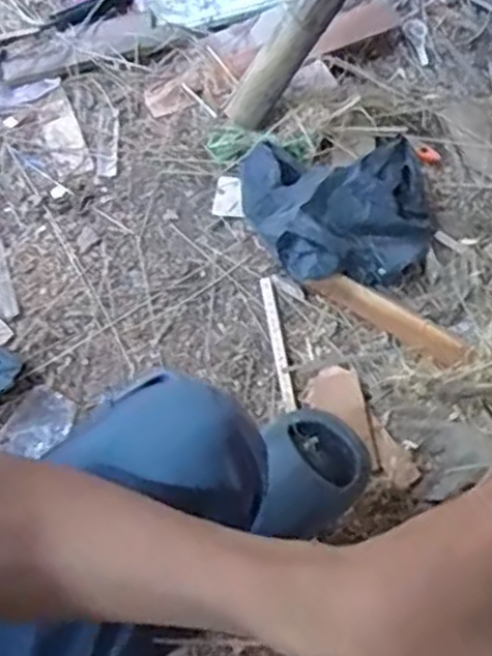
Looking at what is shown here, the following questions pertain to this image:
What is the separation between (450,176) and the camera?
997 mm

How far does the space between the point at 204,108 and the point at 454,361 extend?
504mm

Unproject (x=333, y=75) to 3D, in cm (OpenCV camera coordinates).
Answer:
(12.7, -36.8, 105.2)

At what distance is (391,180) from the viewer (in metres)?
0.938

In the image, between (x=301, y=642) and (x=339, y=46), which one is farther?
(x=339, y=46)

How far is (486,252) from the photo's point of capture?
947 mm

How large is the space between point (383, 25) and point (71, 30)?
1.589 feet

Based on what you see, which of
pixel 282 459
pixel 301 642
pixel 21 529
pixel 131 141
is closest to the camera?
pixel 301 642

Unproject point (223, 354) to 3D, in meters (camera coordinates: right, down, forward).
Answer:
(-0.028, 0.031, 0.906)

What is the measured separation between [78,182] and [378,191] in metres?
0.414

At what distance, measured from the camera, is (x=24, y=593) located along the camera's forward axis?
1.062 feet

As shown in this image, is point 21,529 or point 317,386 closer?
point 21,529

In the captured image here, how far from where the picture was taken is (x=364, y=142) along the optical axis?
1.005 meters

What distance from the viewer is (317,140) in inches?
38.99

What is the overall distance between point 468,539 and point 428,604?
2.5 centimetres

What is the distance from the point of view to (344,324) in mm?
905

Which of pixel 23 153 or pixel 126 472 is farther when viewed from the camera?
pixel 23 153

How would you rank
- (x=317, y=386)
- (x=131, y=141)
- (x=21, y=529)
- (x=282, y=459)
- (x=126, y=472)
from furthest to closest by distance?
(x=131, y=141) > (x=317, y=386) > (x=282, y=459) > (x=126, y=472) > (x=21, y=529)

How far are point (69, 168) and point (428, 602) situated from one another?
892 millimetres

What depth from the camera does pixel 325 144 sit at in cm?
99.8

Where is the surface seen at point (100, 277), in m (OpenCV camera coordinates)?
(-0.188, -0.066, 0.956)

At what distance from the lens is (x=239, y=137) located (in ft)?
3.332

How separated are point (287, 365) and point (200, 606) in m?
0.606
